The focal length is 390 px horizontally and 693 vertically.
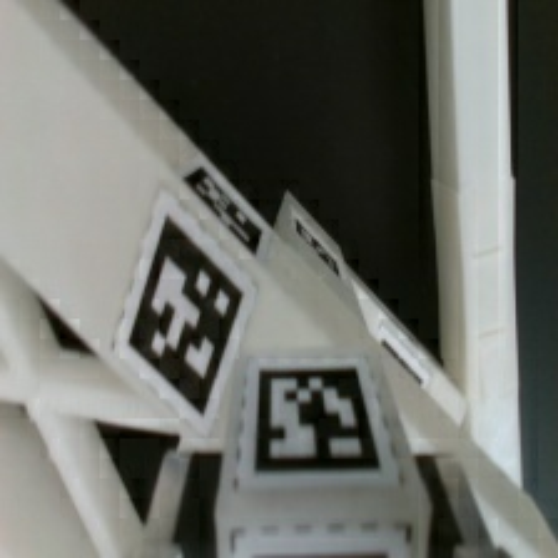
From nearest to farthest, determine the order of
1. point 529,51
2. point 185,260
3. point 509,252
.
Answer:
point 185,260
point 509,252
point 529,51

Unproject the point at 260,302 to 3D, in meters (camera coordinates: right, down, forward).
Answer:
(-0.006, 0.004, 0.107)

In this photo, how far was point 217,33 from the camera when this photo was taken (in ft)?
0.57

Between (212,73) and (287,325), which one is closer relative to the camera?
(287,325)

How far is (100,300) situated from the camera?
0.11 metres

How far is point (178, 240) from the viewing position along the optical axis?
106mm

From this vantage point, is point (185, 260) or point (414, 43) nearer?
point (185, 260)

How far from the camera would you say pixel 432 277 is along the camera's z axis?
0.19 meters

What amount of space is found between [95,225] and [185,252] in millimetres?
25

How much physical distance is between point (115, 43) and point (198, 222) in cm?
10.1

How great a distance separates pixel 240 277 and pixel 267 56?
0.09m

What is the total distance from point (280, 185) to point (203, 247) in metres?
0.08

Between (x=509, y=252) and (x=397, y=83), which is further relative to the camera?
(x=397, y=83)

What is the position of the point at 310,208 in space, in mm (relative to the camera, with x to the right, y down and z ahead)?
(13, -18, 185)

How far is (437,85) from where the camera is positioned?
0.17 m

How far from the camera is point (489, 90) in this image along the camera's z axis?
0.15m

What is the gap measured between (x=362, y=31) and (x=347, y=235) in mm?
52

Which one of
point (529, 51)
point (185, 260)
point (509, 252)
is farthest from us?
point (529, 51)

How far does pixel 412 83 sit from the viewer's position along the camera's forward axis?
17.7 centimetres

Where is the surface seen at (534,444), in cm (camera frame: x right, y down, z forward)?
(12.8, 4.9, 20.0)

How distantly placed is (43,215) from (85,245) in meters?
0.01

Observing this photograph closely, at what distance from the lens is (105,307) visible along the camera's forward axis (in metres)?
0.11

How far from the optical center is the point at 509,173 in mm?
151
